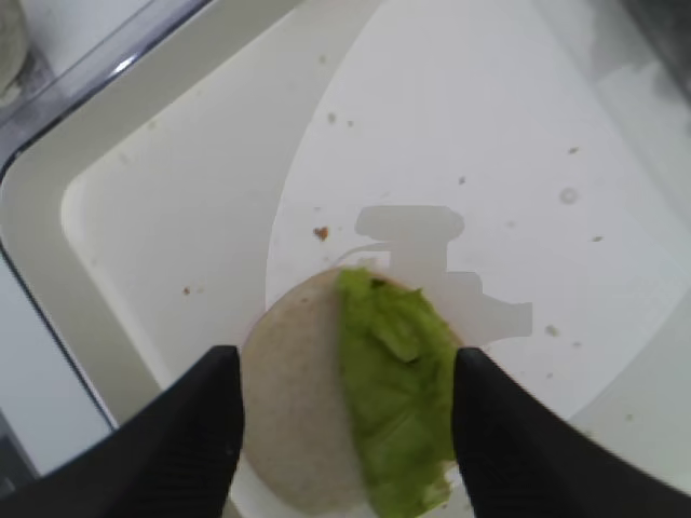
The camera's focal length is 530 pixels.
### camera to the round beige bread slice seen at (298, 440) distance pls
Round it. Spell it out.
eight inches

